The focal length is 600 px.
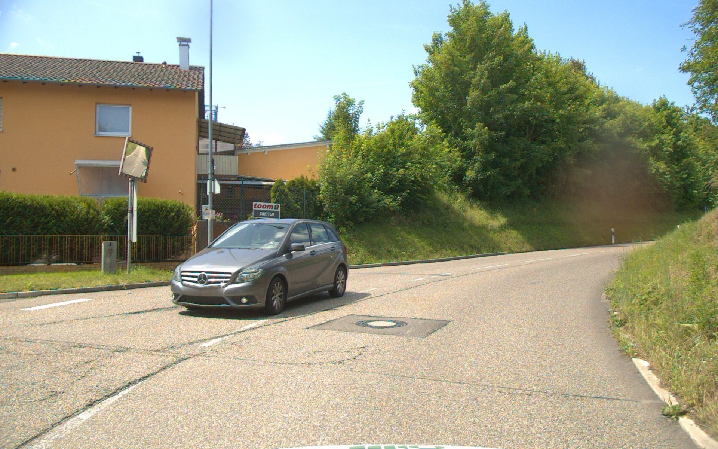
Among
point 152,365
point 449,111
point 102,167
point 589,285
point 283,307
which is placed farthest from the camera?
point 449,111

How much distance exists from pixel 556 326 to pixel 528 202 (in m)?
33.2

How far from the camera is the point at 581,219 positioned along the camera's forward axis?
43318 millimetres

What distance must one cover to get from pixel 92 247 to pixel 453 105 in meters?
24.9

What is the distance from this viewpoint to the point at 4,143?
2326cm

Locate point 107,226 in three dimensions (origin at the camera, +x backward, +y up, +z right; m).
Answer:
(-16.98, -0.15, -7.24)

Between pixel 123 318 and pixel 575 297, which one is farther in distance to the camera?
pixel 575 297

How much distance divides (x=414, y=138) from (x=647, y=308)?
25.5 meters

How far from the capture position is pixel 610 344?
7.40 metres

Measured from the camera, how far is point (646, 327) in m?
7.24

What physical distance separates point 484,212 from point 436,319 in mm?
26009

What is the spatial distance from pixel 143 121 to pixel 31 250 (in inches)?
390

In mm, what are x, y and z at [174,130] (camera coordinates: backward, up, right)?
(-24897, 3573, -7838)

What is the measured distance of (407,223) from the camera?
27.8 m

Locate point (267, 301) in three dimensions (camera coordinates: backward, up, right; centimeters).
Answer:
(-991, -125, -160)

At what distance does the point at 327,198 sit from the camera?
2285 centimetres

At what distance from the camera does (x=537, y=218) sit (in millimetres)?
38617

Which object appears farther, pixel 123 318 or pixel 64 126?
pixel 64 126

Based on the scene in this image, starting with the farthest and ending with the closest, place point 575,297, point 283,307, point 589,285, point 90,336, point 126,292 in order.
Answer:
point 589,285 → point 126,292 → point 575,297 → point 283,307 → point 90,336

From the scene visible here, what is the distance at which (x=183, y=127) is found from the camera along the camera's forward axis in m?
25.0

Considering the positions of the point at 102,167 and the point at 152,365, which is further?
the point at 102,167

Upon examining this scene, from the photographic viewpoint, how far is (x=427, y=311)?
10544 millimetres

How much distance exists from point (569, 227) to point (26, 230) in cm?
3388
